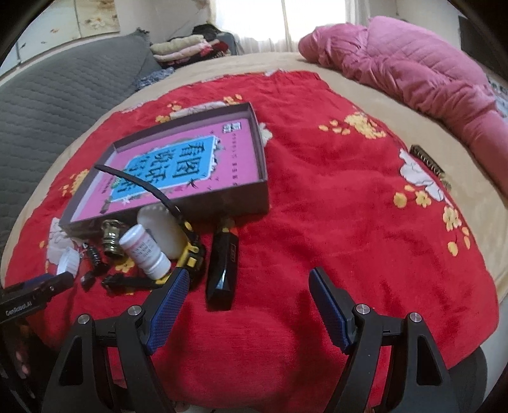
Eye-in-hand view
If the gripper is at the image centre, which way, right or left, must it move in the image to reach the brass knob?
Left.
Does the right half of the photo contain more or less of the brass knob than the left half?
Less.
